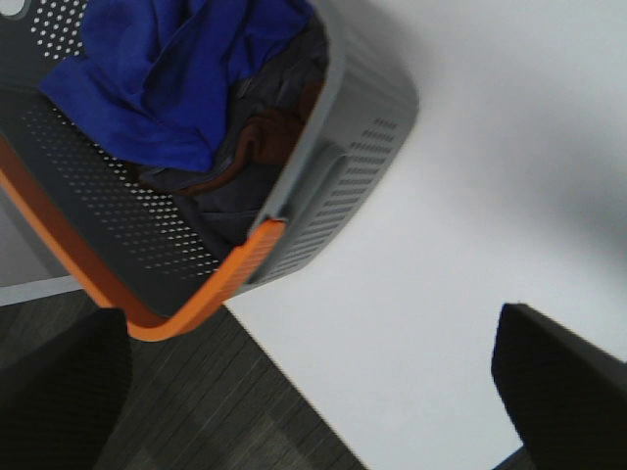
The depth of the basket at [333, 166] is 12.7in.
From the viewpoint of this photo, the towel at [177, 79] is 17.2in away.
From the viewpoint of this photo, the spot at pixel [197, 357] is 58.9in away.
Along the camera's viewing axis, the spot at pixel [587, 39] is 14.4in out.
